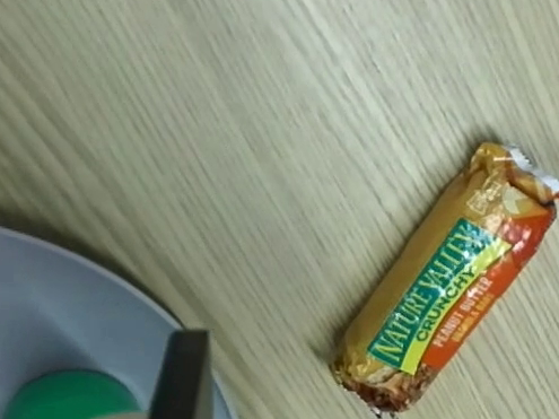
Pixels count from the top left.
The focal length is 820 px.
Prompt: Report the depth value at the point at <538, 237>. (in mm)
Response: approximately 321 millimetres

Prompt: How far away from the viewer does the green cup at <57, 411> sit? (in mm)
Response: approximately 299 millimetres

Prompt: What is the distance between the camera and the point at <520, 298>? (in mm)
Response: approximately 362 millimetres

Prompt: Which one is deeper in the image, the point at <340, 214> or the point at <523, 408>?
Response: the point at <523, 408>

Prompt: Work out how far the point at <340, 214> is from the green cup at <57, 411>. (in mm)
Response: approximately 132 millimetres

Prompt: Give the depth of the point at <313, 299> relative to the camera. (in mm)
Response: approximately 341 millimetres

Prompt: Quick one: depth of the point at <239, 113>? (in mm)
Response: approximately 304 millimetres

